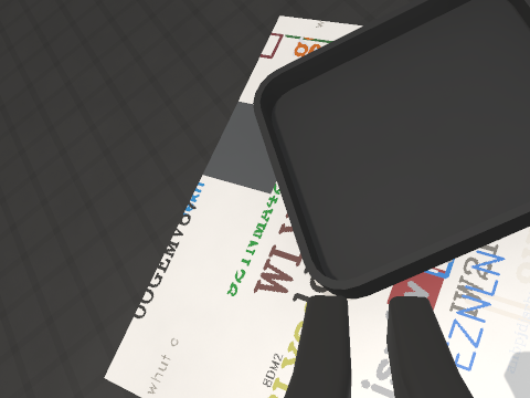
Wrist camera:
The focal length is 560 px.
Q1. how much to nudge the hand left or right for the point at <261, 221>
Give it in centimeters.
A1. About 4.9 centimeters to the left.

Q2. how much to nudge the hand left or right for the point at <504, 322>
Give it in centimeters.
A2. About 7.7 centimeters to the right.

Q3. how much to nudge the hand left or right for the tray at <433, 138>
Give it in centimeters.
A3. About 5.1 centimeters to the right.

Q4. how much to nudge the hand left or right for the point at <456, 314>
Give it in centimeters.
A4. About 5.5 centimeters to the right.

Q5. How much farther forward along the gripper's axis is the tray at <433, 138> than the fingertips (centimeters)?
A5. 20.1 centimeters in the pointing direction.

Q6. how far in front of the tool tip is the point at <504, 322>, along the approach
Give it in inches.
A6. 4.6 inches in the pointing direction.

